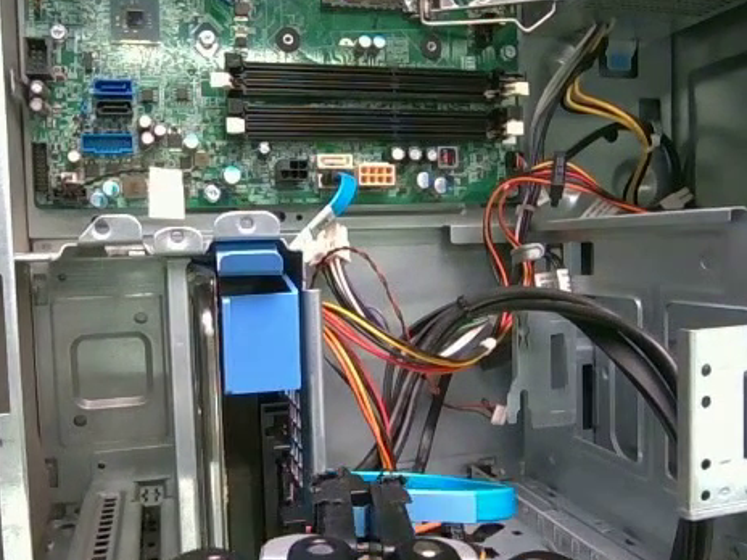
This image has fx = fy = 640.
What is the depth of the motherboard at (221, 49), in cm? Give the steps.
Real size: about 24.4 cm
Edges: (23, 49), (515, 49)
Size in the image = 515 - 23 = 492 px
Distance = focal length * real size / size in the image = 640 * 24.4 / 492 = 31.7 cm
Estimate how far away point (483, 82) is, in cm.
33.0
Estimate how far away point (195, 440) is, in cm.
17.2
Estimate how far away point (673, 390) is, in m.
0.231
